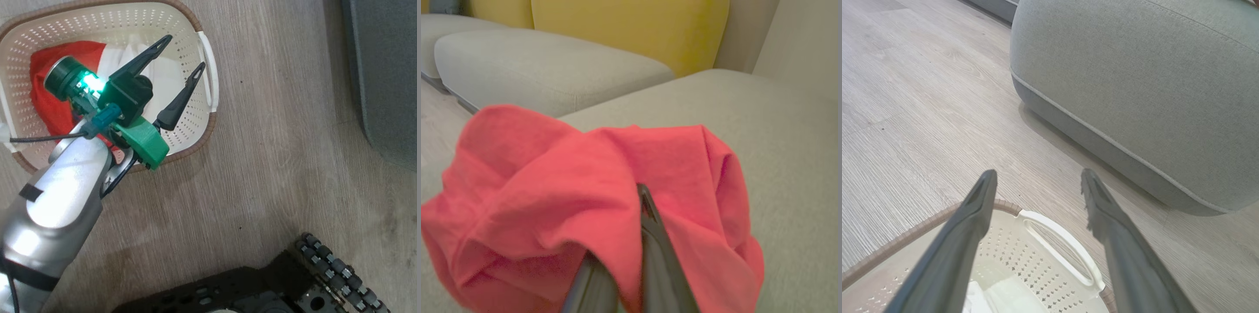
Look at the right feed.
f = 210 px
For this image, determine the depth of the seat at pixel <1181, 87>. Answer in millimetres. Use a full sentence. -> The distance between the camera and the seat at pixel <1181, 87> comes out to 320 millimetres.
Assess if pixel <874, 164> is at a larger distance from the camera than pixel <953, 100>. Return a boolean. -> false
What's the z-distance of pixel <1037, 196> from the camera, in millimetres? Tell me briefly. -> The range from the camera to pixel <1037, 196> is 452 millimetres.
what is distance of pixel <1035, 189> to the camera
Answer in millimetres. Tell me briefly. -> Along the camera's viewing axis, pixel <1035, 189> is 463 millimetres out.
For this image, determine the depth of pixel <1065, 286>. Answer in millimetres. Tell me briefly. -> Pixel <1065, 286> has a depth from the camera of 264 millimetres.
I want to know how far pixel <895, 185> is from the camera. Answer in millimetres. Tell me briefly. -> The scene depth at pixel <895, 185> is 386 millimetres.
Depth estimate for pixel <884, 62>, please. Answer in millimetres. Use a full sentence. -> The distance between the camera and pixel <884, 62> comes out to 601 millimetres.
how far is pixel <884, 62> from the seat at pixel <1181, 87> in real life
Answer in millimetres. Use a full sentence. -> The distance separating the seat at pixel <1181, 87> and pixel <884, 62> is roughly 778 millimetres.
